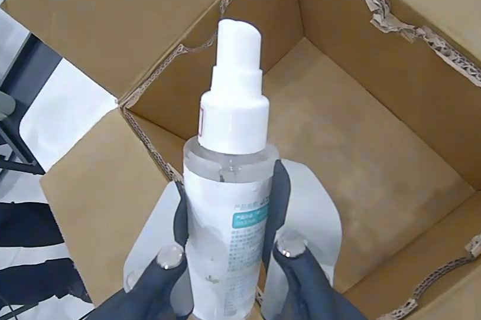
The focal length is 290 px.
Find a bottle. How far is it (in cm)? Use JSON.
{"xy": [230, 159], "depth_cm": 9.7}
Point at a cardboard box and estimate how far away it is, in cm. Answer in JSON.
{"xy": [439, 14], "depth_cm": 19.6}
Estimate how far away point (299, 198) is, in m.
0.096
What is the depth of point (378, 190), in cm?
34.1
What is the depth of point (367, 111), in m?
0.357
